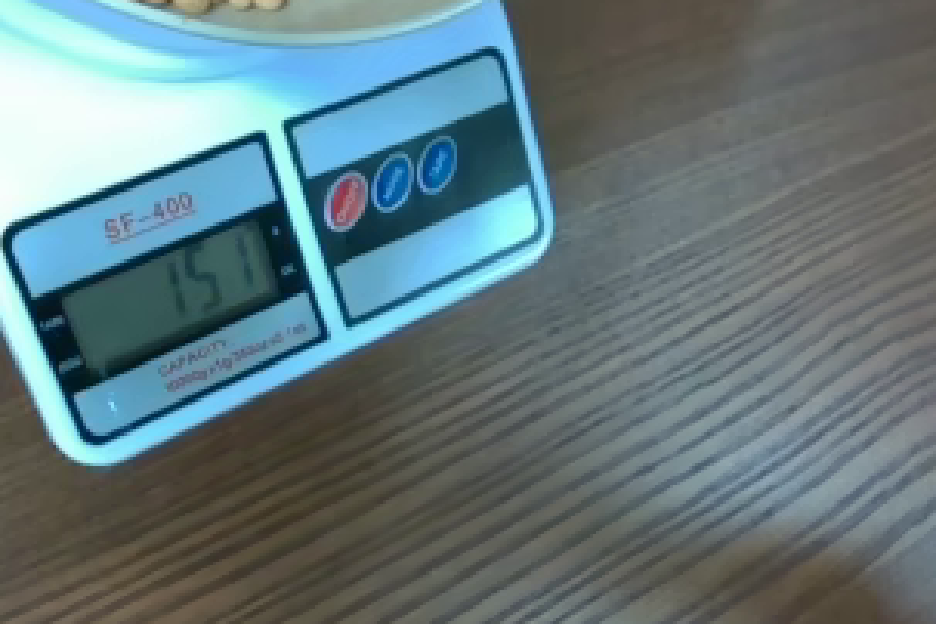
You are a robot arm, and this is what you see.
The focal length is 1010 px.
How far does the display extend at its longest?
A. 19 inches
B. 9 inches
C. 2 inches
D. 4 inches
C.
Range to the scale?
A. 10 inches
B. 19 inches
A.
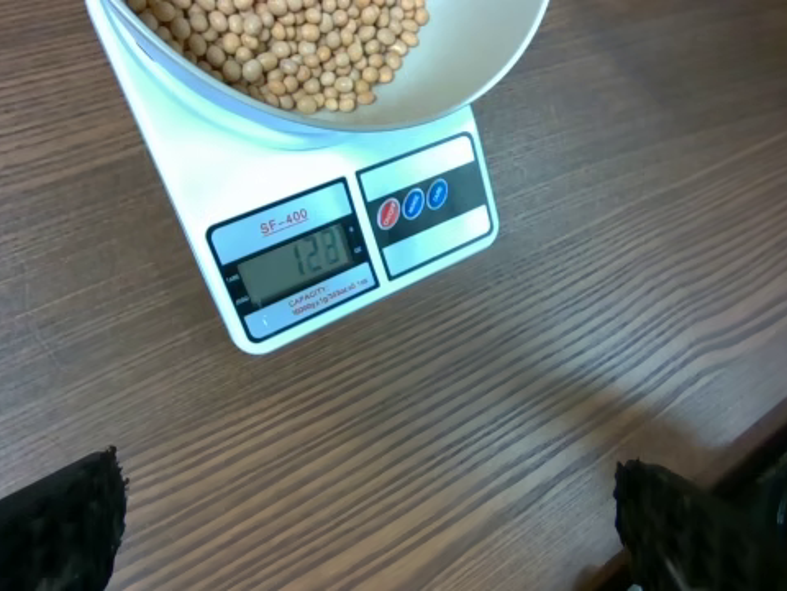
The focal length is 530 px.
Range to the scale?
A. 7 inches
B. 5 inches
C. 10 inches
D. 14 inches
C.
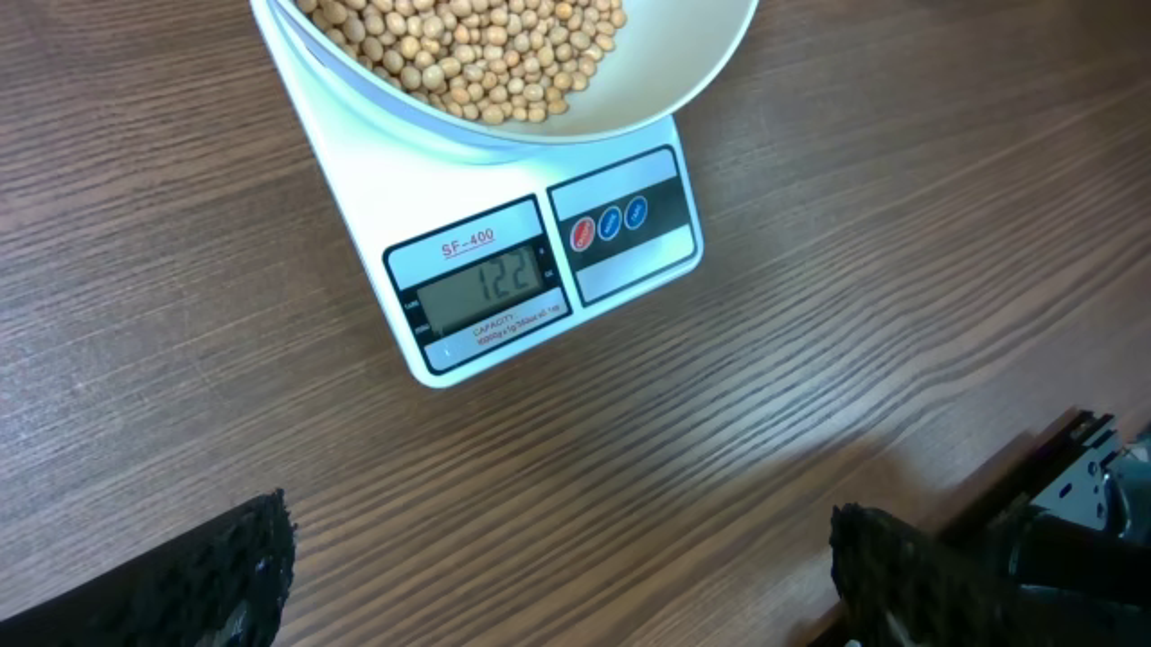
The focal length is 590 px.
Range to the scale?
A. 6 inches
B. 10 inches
B.
